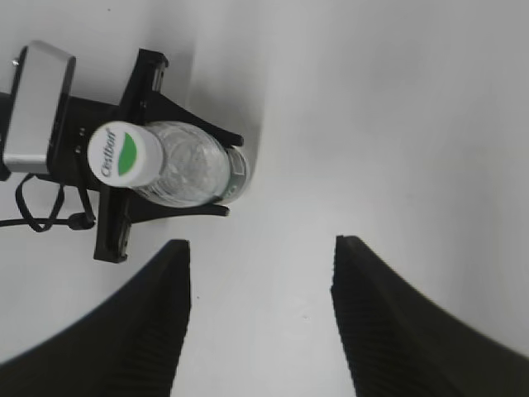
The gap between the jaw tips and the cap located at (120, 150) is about 10.7 centimeters.
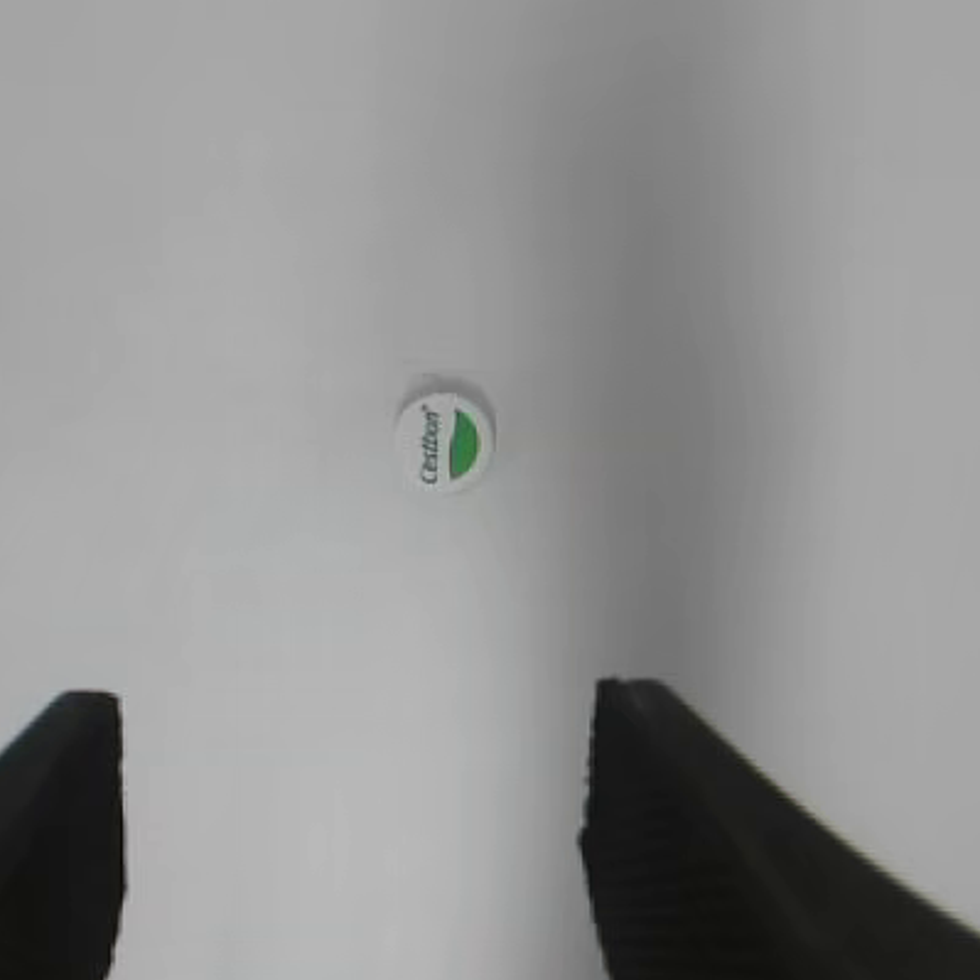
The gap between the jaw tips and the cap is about 25.1 centimeters.
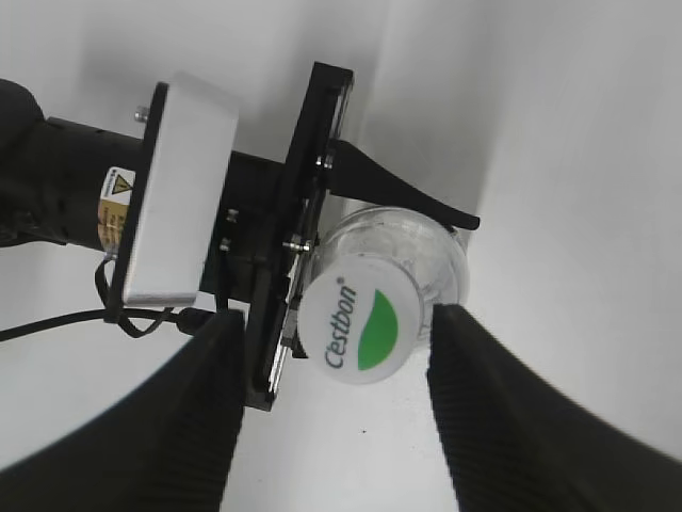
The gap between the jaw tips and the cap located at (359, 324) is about 0.9 centimeters.
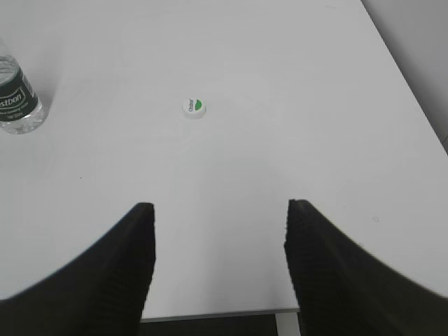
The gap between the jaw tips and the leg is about 25.6 centimeters.
